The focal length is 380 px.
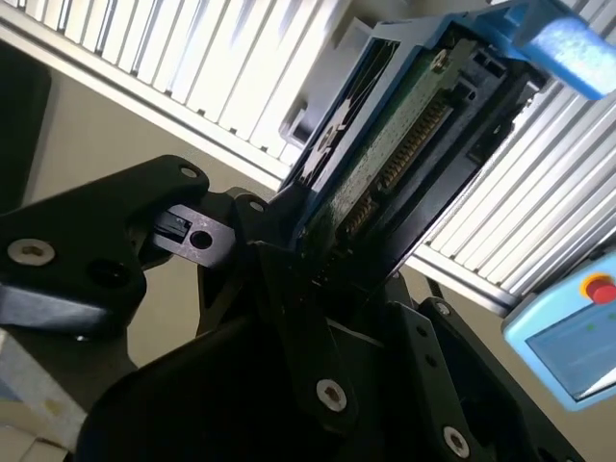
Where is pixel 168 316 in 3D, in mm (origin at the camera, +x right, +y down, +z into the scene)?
(-671, 424, 1855)

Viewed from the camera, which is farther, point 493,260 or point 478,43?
point 493,260

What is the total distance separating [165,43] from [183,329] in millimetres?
1709

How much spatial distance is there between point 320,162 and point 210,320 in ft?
0.27

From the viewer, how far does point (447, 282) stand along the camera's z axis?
0.51 metres

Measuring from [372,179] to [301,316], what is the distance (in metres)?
0.05

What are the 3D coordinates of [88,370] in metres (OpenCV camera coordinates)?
(-0.036, 0.023, 0.062)

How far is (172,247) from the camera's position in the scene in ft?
0.35

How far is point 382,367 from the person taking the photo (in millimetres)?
93

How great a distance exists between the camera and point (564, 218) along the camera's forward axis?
17.86 inches

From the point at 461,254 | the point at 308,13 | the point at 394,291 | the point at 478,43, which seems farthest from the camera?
the point at 461,254

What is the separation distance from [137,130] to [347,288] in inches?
52.85

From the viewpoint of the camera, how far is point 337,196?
0.407 feet

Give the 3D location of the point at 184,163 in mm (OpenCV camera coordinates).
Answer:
(-37, -20, 115)

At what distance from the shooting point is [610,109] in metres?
0.39

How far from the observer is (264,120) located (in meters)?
0.43

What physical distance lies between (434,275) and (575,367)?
0.24m

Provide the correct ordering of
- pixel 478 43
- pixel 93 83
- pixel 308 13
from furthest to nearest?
pixel 93 83, pixel 308 13, pixel 478 43

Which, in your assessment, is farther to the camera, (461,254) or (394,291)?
(461,254)

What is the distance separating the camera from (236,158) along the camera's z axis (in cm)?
44.6

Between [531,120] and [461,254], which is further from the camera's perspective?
[461,254]

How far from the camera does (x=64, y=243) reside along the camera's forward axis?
0.231ft

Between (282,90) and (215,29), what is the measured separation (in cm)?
9.1
